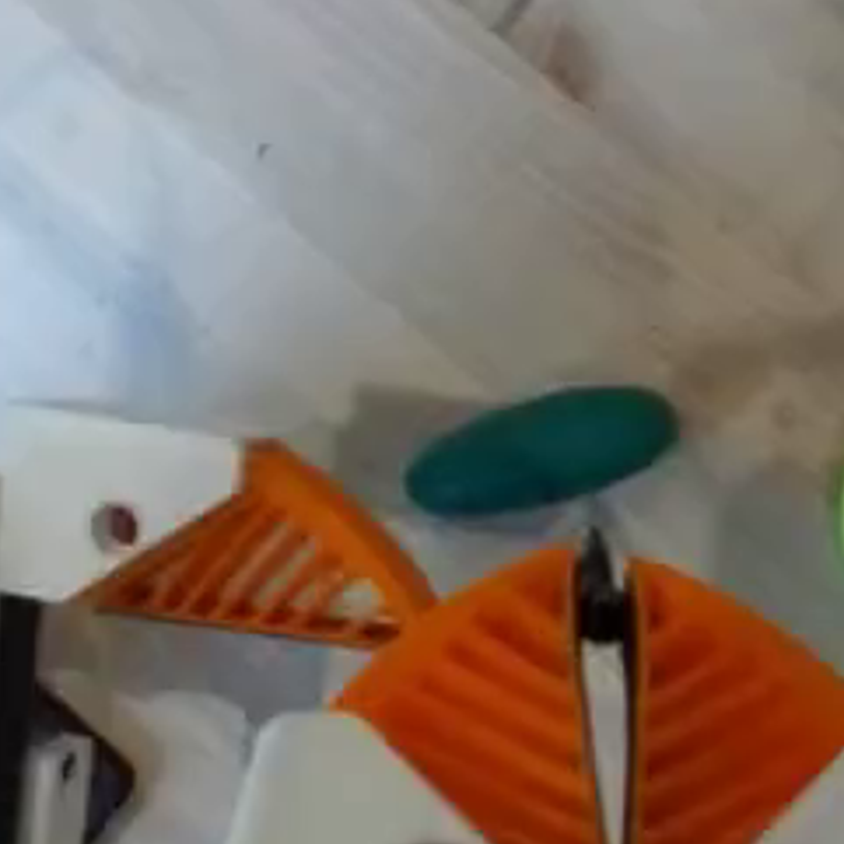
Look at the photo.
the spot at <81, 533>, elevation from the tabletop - 17.9 centimetres
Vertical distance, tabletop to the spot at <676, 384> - 0.0 centimetres
